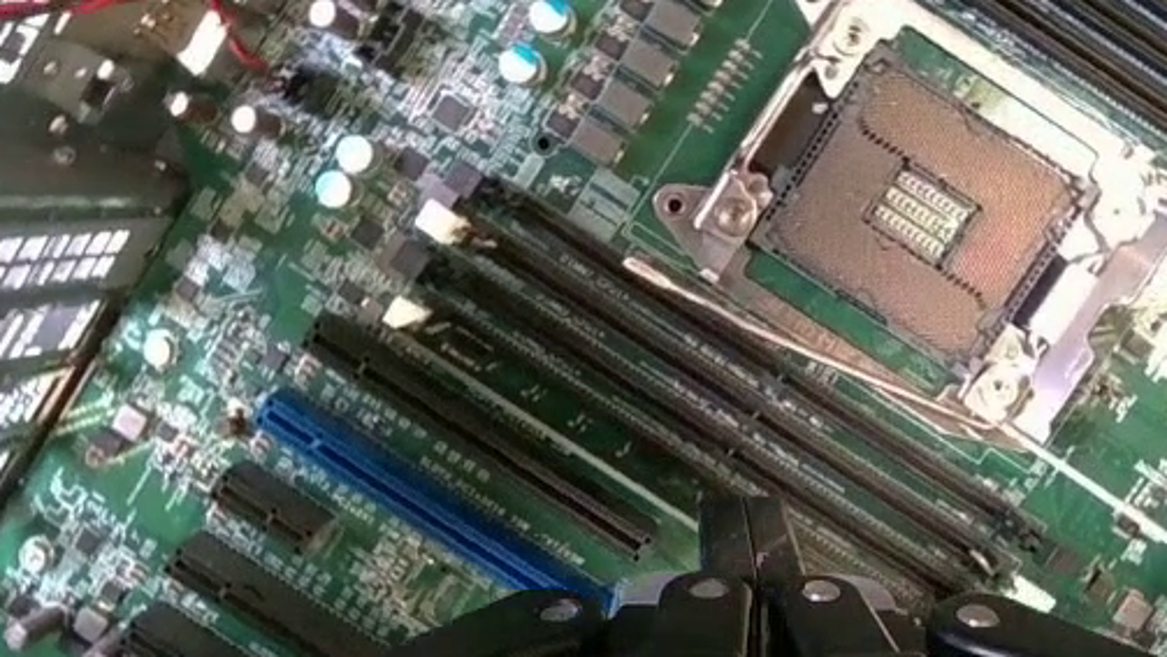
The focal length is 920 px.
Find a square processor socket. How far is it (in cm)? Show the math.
Pixel: (915, 207)
Edges: (815, 140), (1031, 284)
Size in pixels = √((1031 - 815)² + (284 - 140)²) = 260 px
True size ≈ 5.8 cm
Depth = focal length · true size / size in pixels = 920 · 5.8 / 260 = 20.5 cm
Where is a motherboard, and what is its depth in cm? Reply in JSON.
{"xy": [595, 219], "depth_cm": 20.8}
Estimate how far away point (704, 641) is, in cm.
9.6
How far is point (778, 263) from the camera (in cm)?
20.6
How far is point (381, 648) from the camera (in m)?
0.21
